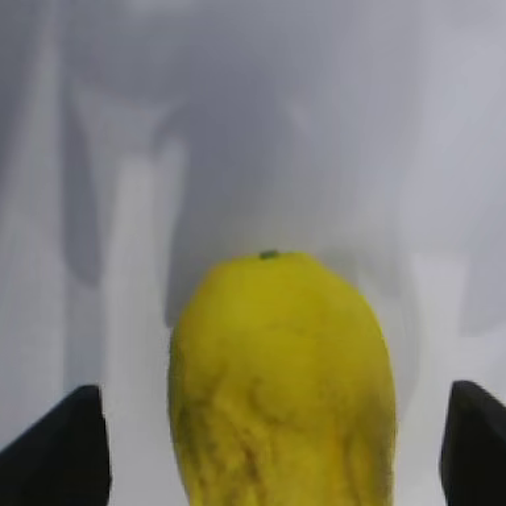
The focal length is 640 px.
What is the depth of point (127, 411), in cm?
16.3
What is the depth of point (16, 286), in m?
0.161
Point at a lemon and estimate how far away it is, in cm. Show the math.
Position in the image: (283, 427)
Opposite edges: (171, 426), (394, 426)
Apparent size = 394 - 171 = 223 px
Actual size ≈ 4.5 cm
Distance from the camera = focal length × actual size / apparent size = 640 × 4.5 / 223 = 12.9 cm
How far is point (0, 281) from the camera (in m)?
0.161
